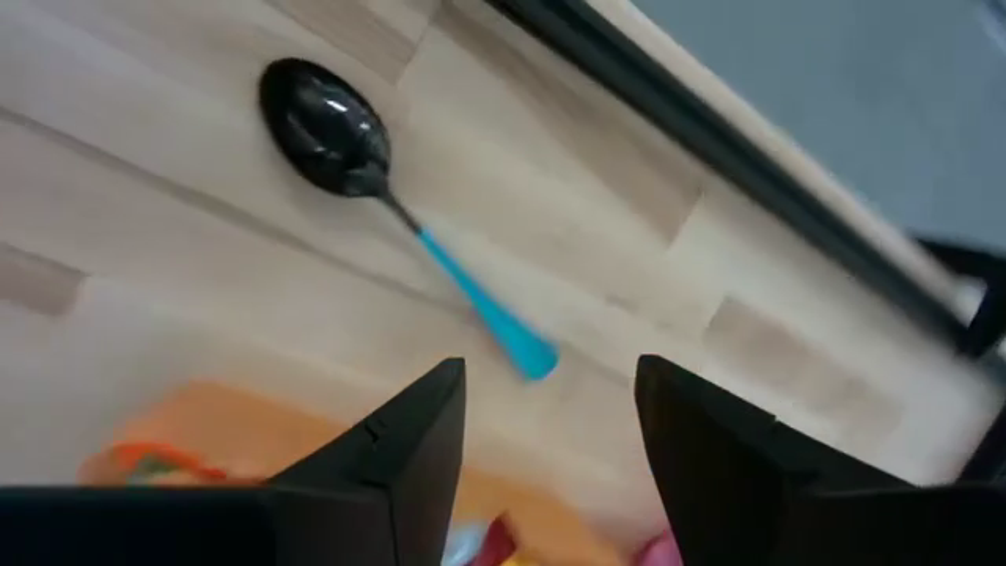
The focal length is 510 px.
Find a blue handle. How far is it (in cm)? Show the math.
Position in the image: (532, 354)
Edges: (423, 244), (549, 371)
Size in the image = sqrt((549 - 423)^2 + (371 - 244)^2) = 179 px
Actual size: about 10.1 cm
Distance = focal length * actual size / size in the image = 510 * 10.1 / 179 = 28.8 cm
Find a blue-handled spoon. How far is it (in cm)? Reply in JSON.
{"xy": [326, 128], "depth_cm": 21.8}
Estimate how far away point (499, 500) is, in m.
0.292
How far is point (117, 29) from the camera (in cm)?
20.1
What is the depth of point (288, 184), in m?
0.231
